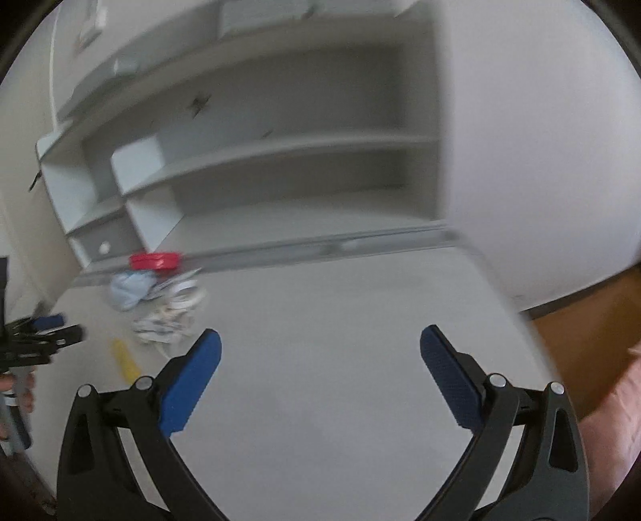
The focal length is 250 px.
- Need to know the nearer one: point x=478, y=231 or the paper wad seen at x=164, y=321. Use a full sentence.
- Between point x=478, y=231 and the paper wad seen at x=164, y=321, the one that comes first in depth is the paper wad seen at x=164, y=321.
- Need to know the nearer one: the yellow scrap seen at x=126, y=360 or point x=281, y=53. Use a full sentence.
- Between the yellow scrap seen at x=126, y=360 and point x=281, y=53, the one that comes first in depth is the yellow scrap seen at x=126, y=360.
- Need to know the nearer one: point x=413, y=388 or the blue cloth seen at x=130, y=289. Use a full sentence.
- Between point x=413, y=388 and the blue cloth seen at x=130, y=289, the one that comes first in depth is point x=413, y=388.
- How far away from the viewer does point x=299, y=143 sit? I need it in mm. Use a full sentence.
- Point x=299, y=143 has a depth from the camera of 303 millimeters.
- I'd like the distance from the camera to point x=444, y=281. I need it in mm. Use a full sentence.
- The z-distance from the camera to point x=444, y=281 is 245 millimeters.
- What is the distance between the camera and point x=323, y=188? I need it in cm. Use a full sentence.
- Looking through the camera, point x=323, y=188 is about 46 centimeters away.
